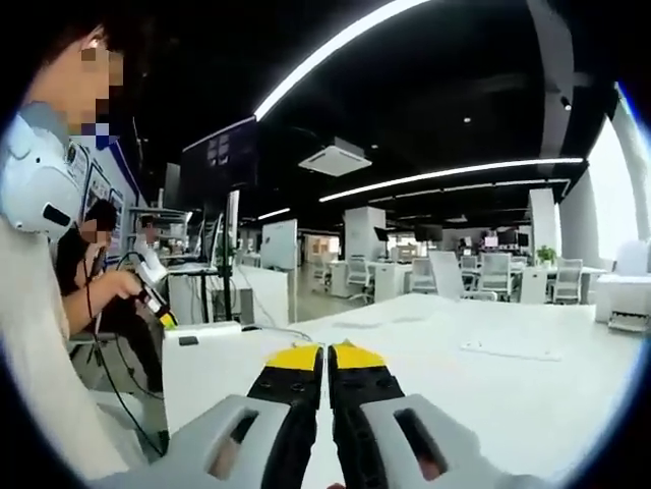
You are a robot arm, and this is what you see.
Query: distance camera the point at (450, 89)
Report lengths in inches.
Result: ~64.5 in.
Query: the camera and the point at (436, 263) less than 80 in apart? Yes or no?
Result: Yes.
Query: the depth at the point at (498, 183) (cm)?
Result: ~360.1 cm.
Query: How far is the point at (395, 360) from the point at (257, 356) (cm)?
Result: ~29.5 cm.
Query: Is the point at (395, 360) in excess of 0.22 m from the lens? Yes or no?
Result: Yes.
